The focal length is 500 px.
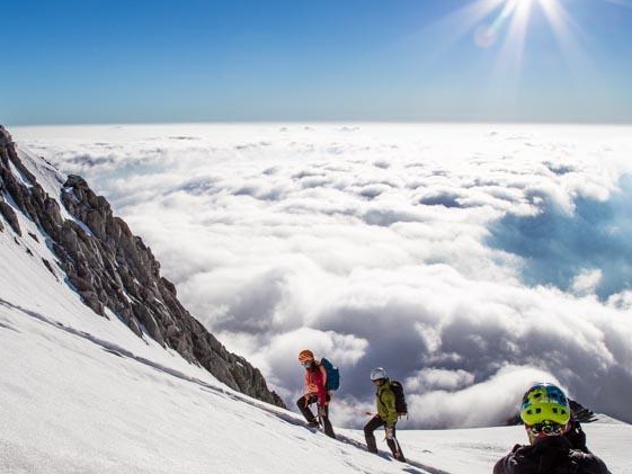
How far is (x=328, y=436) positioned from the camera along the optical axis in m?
11.6

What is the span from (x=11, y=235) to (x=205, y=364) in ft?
52.4

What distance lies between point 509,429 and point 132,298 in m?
28.6

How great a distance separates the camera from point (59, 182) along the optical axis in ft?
148

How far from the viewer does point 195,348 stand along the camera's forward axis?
38784 mm

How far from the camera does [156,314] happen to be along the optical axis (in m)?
38.1

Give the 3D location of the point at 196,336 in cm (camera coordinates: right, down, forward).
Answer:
(-995, 829, 4046)

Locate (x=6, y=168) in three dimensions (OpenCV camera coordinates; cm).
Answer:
(-2371, -515, 3803)

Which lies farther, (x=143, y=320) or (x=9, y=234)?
(x=143, y=320)

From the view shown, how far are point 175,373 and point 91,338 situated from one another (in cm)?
255

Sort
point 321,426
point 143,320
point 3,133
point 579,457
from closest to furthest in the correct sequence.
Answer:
point 579,457, point 321,426, point 143,320, point 3,133

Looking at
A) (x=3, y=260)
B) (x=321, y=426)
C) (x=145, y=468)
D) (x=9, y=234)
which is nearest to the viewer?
(x=145, y=468)

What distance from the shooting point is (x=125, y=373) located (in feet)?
30.5

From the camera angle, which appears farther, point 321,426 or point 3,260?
point 3,260

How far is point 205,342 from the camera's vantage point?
40.2 m

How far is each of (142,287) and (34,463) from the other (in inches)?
1558

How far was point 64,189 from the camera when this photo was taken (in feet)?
145

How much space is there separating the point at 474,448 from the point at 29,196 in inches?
1388

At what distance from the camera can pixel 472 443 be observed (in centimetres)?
1669

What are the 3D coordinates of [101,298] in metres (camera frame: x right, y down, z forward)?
(-13.74, 4.03, 31.34)

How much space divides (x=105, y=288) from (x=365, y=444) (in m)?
26.2

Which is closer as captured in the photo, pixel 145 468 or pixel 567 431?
pixel 145 468

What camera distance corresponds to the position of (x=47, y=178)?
44013mm
